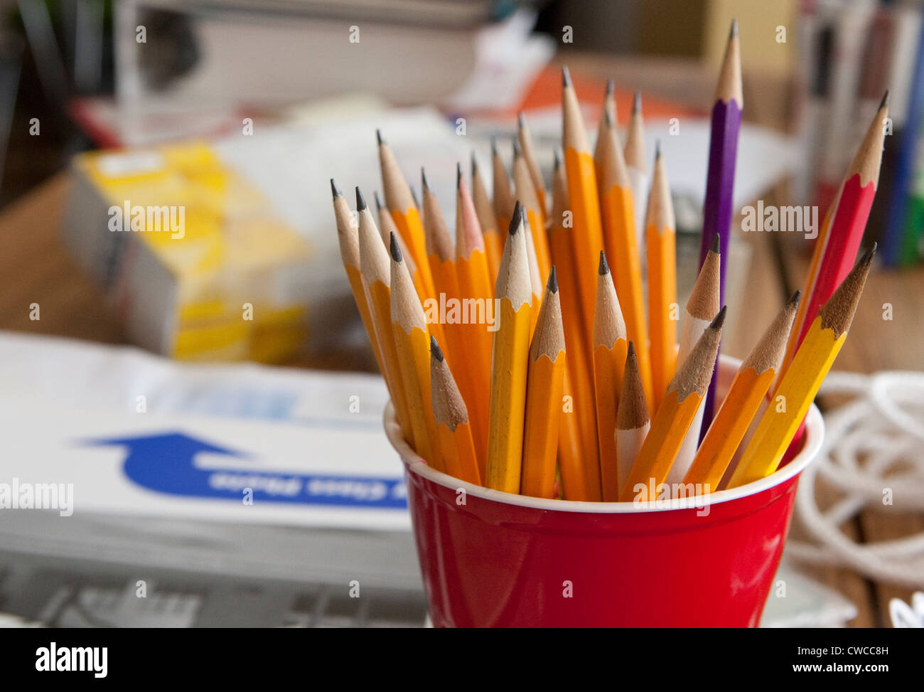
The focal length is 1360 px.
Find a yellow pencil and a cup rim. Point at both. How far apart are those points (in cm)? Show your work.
Yellow pencil: at (509, 362), depth: about 30.5 cm
Cup rim: at (615, 507), depth: about 30.6 cm
Offset in the image plane: about 4.0 cm
Depth offset = 30.6 - 30.5 = 0.1 cm
Total distance = sqrt(offset in the image plane^2 + depth offset^2) = sqrt(4.0^2 + 0.1^2) = 4.0 cm
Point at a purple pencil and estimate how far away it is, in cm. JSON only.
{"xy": [721, 175], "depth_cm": 33.5}
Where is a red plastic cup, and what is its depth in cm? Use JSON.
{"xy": [600, 549], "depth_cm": 31.6}
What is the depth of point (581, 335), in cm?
34.3
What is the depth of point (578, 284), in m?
0.344
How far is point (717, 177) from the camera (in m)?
0.336
